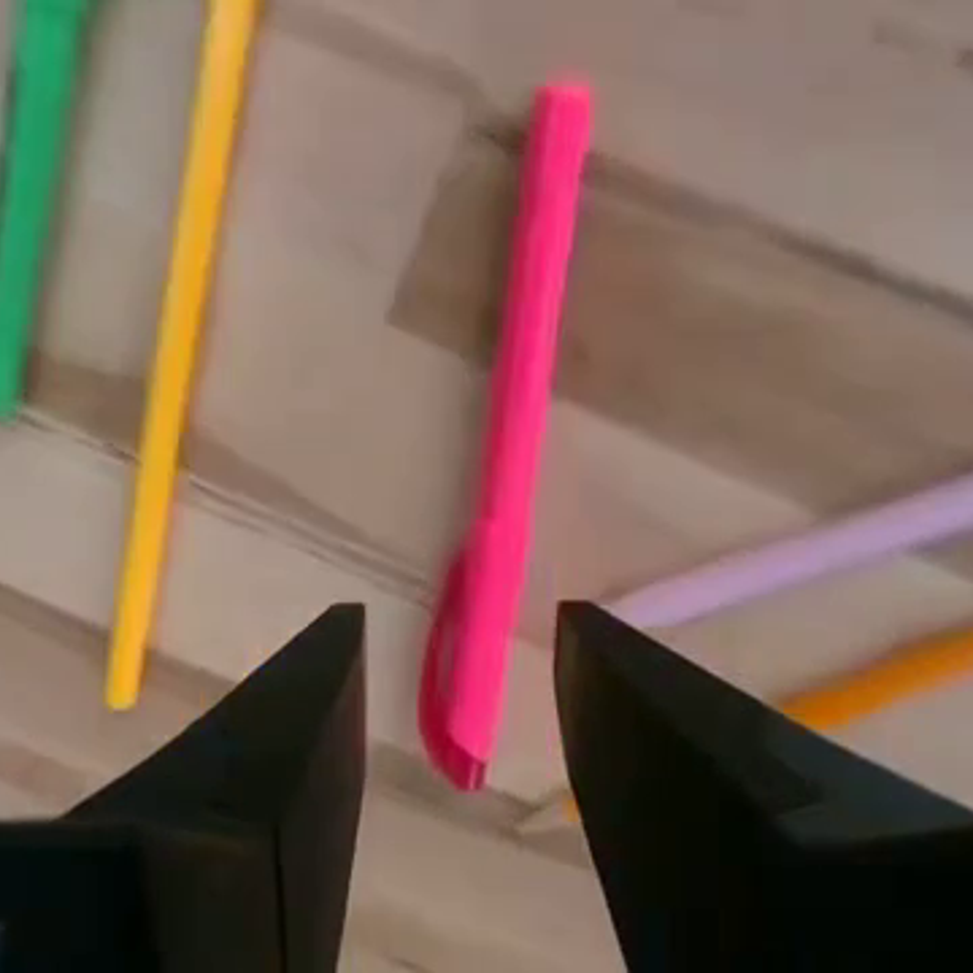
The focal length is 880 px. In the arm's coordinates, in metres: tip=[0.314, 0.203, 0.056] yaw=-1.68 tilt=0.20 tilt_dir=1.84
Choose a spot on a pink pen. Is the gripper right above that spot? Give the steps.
Pink pen: pixel (506, 406)
Going straight down, the gripper lands at: (507, 458)
Offset right in the image ~ -0.001 m
Offset up in the image ~ 0.010 m
Image right, in the arm's axes = (cos(yaw), sin(yaw)) = (cos(-1.68), sin(-1.68)) = (-0.109, -0.994)
Image up, in the arm's axes = (-sin(yaw), cos(yaw)) = (0.994, -0.109)
Move = offset right * image right + offset up * image up = -0.001 * (-0.109, -0.994) + 0.010 * (0.994, -0.109) = (0.010, 0.000) m
Goal = tip + move = (0.314, 0.203) + (0.010, 0.000) = (0.324, 0.203) m
Length of the move = sqrt(0.010**2 + 0.000**2) = 0.010 m
Lined up (within 0.02 m)? 0.010 < 0.02, so yes
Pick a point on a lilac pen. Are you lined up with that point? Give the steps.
Lilac pen: pixel (968, 501)
Going straight down, the gripper lands at: (507, 458)
Offset right in the image ~ 0.082 m
Offset up in the image ~ -0.003 m
Image right, in the arm's axes = (cos(yaw), sin(yaw)) = (cos(-1.68), sin(-1.68)) = (-0.109, -0.994)
Image up, in the arm's axes = (-sin(yaw), cos(yaw)) = (0.994, -0.109)
Move = offset right * image right + offset up * image up = 0.082 * (-0.109, -0.994) + (-0.003) * (0.994, -0.109) = (-0.012, -0.081) m
Goal = tip + move = (0.314, 0.203) + (-0.012, -0.081) = (0.302, 0.122) m
Length of the move = sqrt((-0.012)**2 + (-0.081)**2) = 0.082 m
Lined up (within 0.02 m)? 0.082 >= 0.02, so no
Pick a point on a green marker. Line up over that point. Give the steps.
Green marker: pixel (20, 220)
Going straight down, the gripper lands at: (507, 458)
Offset right in the image ~ -0.087 m
Offset up in the image ~ 0.042 m
Image right, in the arm's axes = (cos(yaw), sin(yaw)) = (cos(-1.68), sin(-1.68)) = (-0.109, -0.994)
Image up, in the arm's axes = (-sin(yaw), cos(yaw)) = (0.994, -0.109)
Move = offset right * image right + offset up * image up = -0.087 * (-0.109, -0.994) + 0.042 * (0.994, -0.109) = (0.051, 0.082) m
Goal = tip + move = (0.314, 0.203) + (0.051, 0.082) = (0.365, 0.285) m
Length of the move = sqrt(0.051**2 + 0.082**2) = 0.097 m
Already lined up (within 0.02 m)? 0.097 >= 0.02, so no
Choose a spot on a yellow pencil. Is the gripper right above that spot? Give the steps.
Yellow pencil: pixel (182, 352)
Going straight down, the gripper lands at: (507, 458)
Offset right in the image ~ -0.061 m
Offset up in the image ~ 0.017 m
Image right, in the arm's axes = (cos(yaw), sin(yaw)) = (cos(-1.68), sin(-1.68)) = (-0.109, -0.994)
Image up, in the arm's axes = (-sin(yaw), cos(yaw)) = (0.994, -0.109)
Move = offset right * image right + offset up * image up = -0.061 * (-0.109, -0.994) + 0.017 * (0.994, -0.109) = (0.024, 0.059) m
Goal = tip + move = (0.314, 0.203) + (0.024, 0.059) = (0.338, 0.262) m
Length of the move = sqrt(0.024**2 + 0.059**2) = 0.064 m
Lined up (within 0.02 m)? 0.064 >= 0.02, so no
